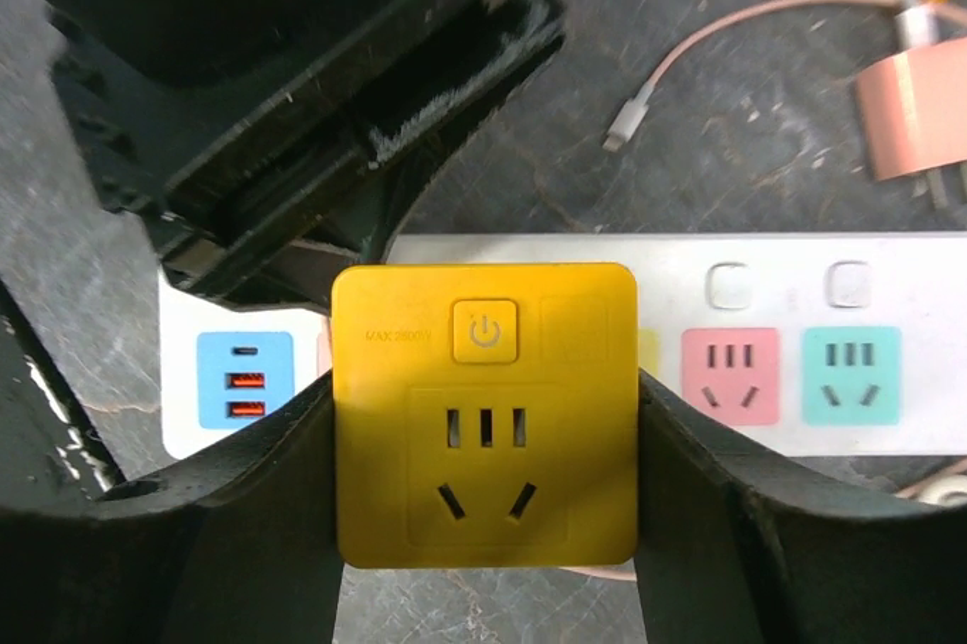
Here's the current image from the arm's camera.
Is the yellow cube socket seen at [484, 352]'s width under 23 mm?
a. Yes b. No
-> b. No
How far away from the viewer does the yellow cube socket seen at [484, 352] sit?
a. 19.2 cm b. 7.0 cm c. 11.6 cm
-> c. 11.6 cm
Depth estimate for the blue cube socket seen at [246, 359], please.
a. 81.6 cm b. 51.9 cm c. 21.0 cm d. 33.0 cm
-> c. 21.0 cm
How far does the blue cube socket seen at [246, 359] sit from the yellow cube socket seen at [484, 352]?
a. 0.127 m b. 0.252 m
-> a. 0.127 m
